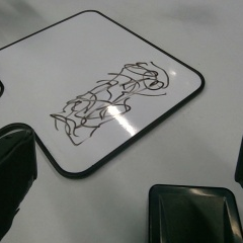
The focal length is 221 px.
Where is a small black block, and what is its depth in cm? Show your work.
Pixel: (194, 213)
Edge pixels: (149, 213), (238, 213)
Span in the image = 238 − 149 = 89 px
Physical span ≈ 4.8 cm
Depth = focal length × physical span ÷ span in the image = 221 × 4.8 ÷ 89 = 11.9 cm
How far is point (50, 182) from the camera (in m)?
0.165
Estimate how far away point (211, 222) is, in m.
0.117
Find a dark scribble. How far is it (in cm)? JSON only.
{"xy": [109, 99], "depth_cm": 20.5}
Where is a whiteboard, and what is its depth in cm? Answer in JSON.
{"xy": [91, 76], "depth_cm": 22.7}
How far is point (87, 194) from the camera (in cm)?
15.7
